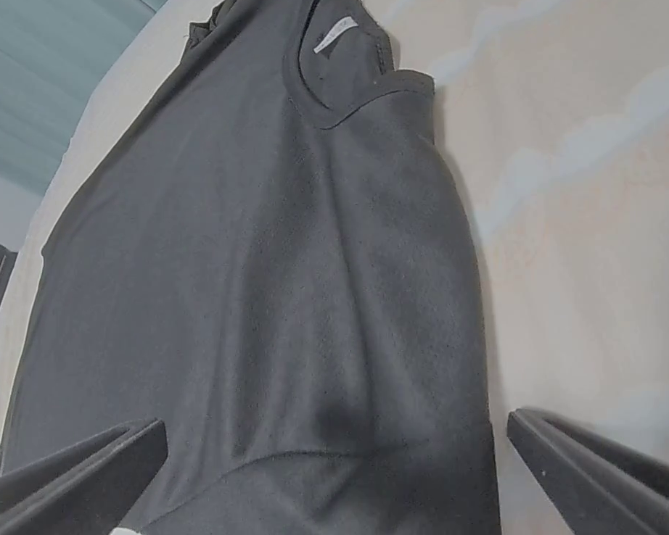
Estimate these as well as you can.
I need the actual distance from the point at (x=554, y=341) to the point at (x=9, y=213), not the on-screen one. -> 289.9 cm
Which object has the greater depth, the point at (x=23, y=220) or the point at (x=509, y=124)? -> the point at (x=23, y=220)
Seen from the camera, which is farther off, the point at (x=490, y=164) or the point at (x=554, y=341)? -> the point at (x=490, y=164)
Taking 40 cm as the threshold, is the point at (x=359, y=51) beyond it from the camera? -> no
I wonder if the point at (x=9, y=213) is further away from the camera than the point at (x=103, y=454). -> yes
How far do you reckon the point at (x=359, y=51) is from the point at (x=103, y=454)? -> 20.8 cm
